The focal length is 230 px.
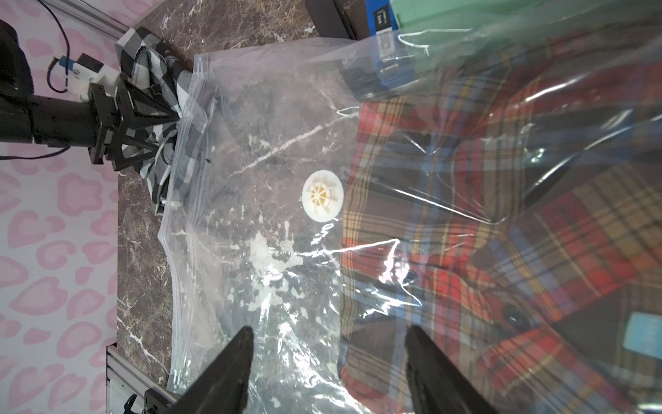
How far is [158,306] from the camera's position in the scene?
1.490 feet

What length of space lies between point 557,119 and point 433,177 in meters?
0.070

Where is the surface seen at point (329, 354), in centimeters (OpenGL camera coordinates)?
(0.2, -15.3, -26.0)

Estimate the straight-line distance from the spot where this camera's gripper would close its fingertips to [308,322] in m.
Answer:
0.197

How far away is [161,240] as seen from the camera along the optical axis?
444mm

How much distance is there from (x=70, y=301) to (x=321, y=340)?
25.00 inches

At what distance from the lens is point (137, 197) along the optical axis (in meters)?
0.503

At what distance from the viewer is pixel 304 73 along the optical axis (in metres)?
0.280

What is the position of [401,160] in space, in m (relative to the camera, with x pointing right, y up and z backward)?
(0.059, 0.035, -0.185)

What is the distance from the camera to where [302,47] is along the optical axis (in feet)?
0.924

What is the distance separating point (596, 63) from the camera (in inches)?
4.76

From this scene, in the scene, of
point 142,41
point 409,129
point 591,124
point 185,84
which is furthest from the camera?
point 142,41

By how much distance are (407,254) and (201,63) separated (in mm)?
415

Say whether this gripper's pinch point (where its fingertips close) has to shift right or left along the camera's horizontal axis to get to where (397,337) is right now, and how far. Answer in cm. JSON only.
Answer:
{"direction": "right", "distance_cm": 5.6}

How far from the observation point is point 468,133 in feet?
0.520

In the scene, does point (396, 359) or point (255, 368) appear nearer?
point (396, 359)

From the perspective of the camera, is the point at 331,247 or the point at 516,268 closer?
the point at 516,268

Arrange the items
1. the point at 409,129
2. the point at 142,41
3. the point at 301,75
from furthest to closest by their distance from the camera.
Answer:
the point at 142,41, the point at 301,75, the point at 409,129

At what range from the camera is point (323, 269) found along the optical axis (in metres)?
0.265

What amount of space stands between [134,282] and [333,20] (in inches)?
23.82

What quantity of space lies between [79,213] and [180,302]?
0.366 metres

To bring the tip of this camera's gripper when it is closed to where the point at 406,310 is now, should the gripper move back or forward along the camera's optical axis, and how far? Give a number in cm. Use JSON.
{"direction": "forward", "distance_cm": 8.8}

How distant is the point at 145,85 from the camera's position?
348mm

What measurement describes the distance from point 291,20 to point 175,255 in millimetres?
404

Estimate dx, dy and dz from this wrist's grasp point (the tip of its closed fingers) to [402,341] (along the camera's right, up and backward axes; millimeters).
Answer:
(59, -49, -90)

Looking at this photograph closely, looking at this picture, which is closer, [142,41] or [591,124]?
[591,124]

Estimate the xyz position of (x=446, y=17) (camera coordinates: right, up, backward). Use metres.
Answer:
(0.079, 0.119, -0.155)
